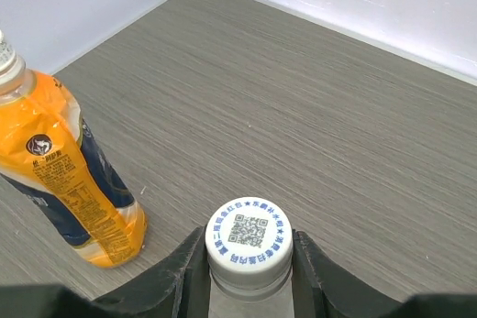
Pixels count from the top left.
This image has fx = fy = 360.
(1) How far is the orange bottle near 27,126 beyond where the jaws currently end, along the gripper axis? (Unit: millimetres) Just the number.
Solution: 71
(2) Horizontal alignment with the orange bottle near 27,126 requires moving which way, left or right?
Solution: left
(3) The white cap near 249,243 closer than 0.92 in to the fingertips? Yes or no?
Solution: No.
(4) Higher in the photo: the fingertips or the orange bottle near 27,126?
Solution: The orange bottle near 27,126.
